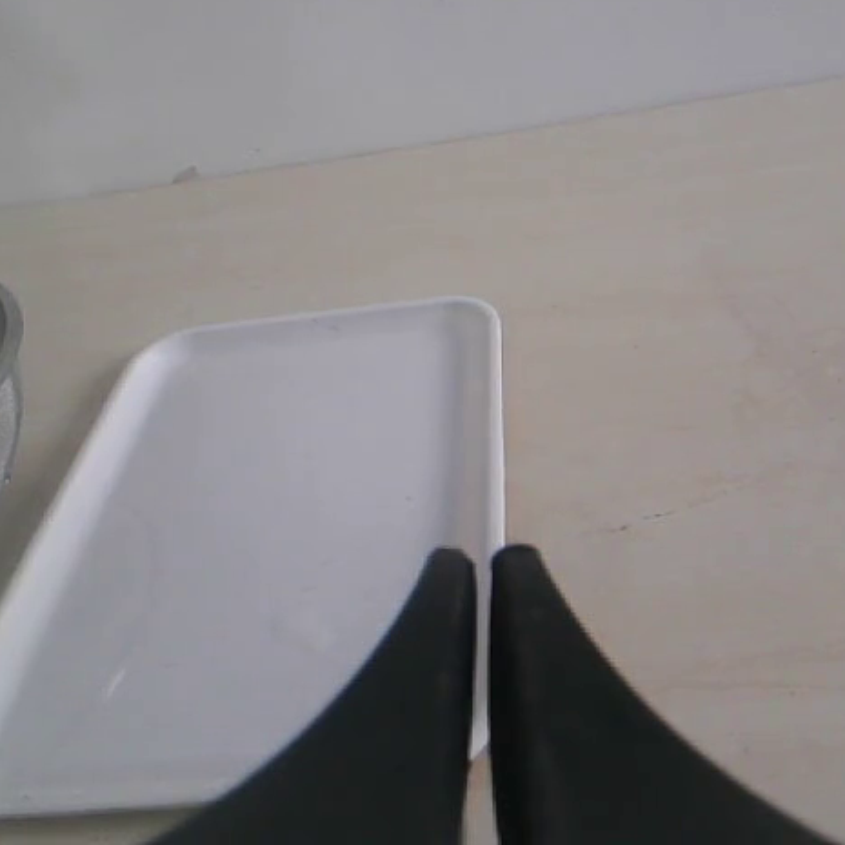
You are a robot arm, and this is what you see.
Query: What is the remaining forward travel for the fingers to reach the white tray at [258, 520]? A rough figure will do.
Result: Around 0.24 m.
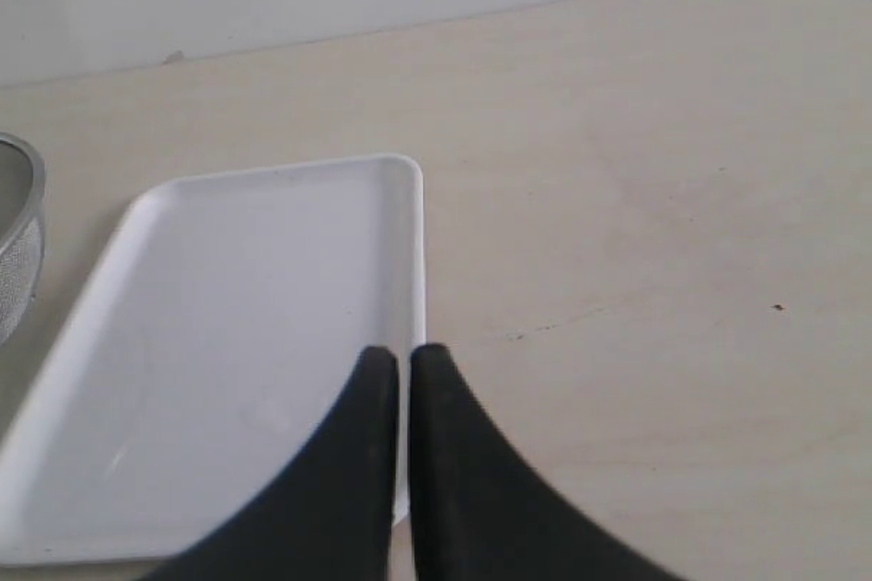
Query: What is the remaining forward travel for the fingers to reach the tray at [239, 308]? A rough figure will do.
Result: Around 0.26 m.
